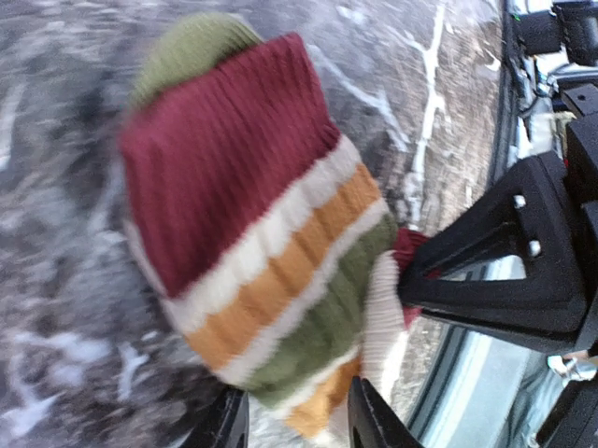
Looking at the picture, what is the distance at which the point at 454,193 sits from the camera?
185mm

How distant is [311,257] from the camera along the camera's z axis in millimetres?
97

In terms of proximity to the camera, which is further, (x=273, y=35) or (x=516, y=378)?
(x=516, y=378)

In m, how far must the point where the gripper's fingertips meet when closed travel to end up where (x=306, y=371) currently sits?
0.010

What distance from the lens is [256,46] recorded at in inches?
3.32

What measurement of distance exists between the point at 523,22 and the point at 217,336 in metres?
0.481

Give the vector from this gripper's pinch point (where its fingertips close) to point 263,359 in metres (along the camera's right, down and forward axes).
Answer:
(-0.011, -0.011, 0.000)

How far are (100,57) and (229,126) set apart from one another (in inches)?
1.60

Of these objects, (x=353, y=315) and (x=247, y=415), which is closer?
(x=247, y=415)

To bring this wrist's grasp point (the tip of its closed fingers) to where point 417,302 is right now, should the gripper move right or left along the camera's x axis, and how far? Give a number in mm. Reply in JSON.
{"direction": "right", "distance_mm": 45}

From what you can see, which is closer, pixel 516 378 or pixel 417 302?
pixel 417 302

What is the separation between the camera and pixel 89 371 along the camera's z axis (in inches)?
2.71

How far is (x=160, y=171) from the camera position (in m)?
0.070

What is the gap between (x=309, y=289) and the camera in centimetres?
9.7

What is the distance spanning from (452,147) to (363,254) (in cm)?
11.9

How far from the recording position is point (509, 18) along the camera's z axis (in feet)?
0.971

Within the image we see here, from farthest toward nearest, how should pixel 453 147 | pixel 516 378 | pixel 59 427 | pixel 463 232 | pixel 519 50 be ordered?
pixel 516 378, pixel 519 50, pixel 453 147, pixel 463 232, pixel 59 427

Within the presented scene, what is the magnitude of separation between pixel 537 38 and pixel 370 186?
398 millimetres

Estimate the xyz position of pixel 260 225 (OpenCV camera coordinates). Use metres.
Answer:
(-0.008, 0.000, 0.087)

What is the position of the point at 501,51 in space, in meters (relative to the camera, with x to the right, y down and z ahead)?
(0.238, -0.197, 0.273)

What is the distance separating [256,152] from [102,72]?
0.048 m

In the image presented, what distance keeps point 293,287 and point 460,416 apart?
0.911ft

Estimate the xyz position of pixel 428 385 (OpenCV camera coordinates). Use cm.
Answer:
(9.5, 11.1, 19.0)

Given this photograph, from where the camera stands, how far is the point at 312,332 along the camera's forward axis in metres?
0.098

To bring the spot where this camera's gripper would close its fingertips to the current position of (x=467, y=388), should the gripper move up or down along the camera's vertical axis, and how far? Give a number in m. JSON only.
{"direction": "down", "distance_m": 0.099}

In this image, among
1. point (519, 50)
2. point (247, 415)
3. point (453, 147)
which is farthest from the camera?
point (519, 50)

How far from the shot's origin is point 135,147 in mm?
70
